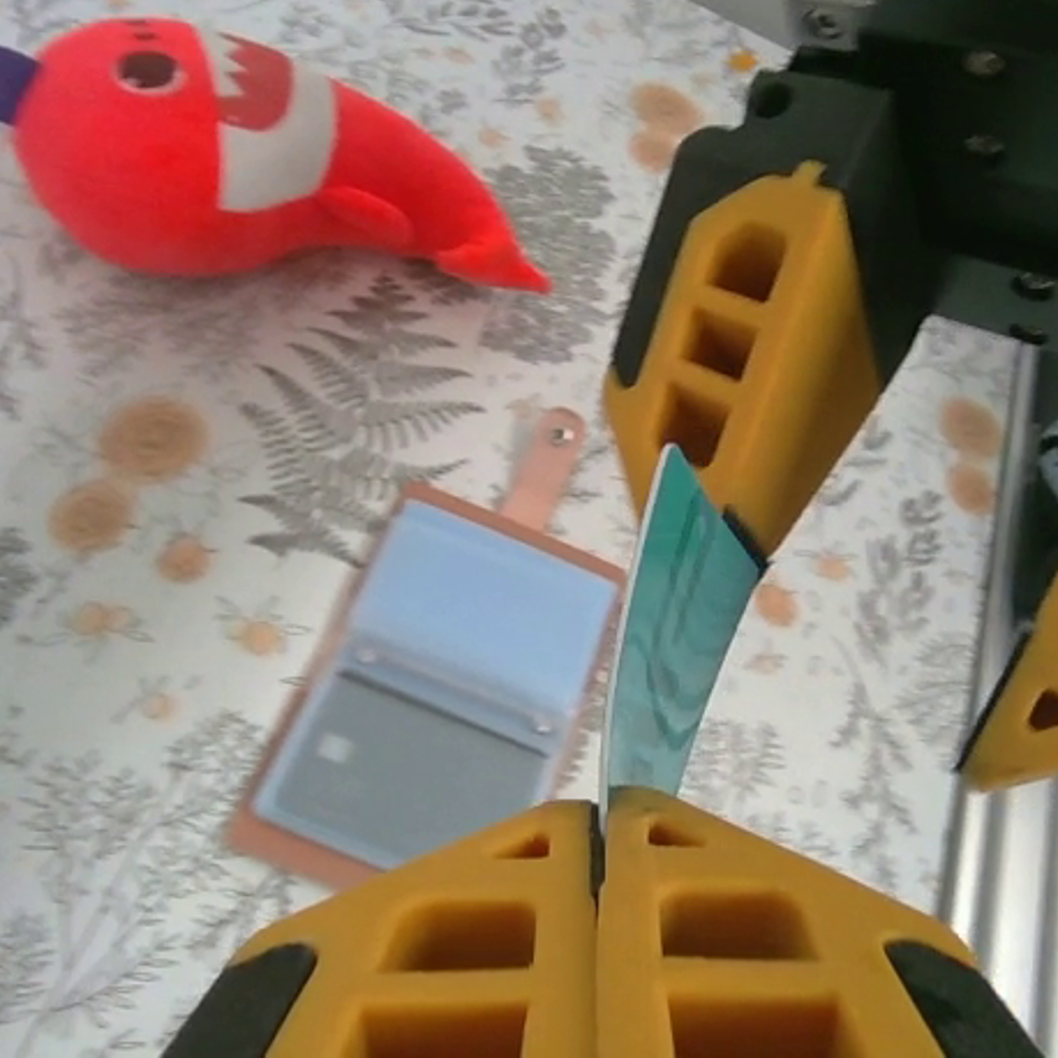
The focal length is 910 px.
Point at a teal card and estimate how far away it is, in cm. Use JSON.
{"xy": [694, 574], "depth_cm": 11.2}
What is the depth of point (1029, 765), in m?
0.105
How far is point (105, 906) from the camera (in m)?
0.294
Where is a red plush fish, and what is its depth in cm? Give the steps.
Location: (185, 151)
Edges: (235, 270), (245, 39)
Size in the image = √((245 − 235)² + (270 − 39)²) = 231 px
Actual size ≈ 9.4 cm
Depth = focal length × actual size / size in the image = 910 × 9.4 / 231 = 37.0 cm
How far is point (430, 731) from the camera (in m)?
0.336
